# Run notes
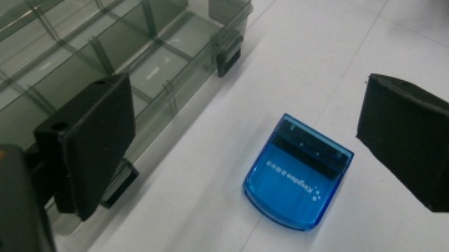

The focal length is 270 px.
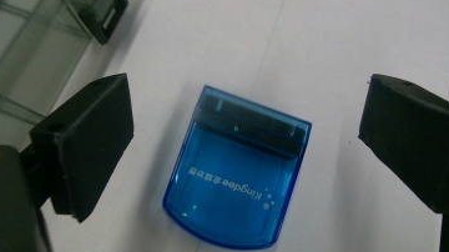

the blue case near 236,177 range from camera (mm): 110
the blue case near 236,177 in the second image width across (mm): 49
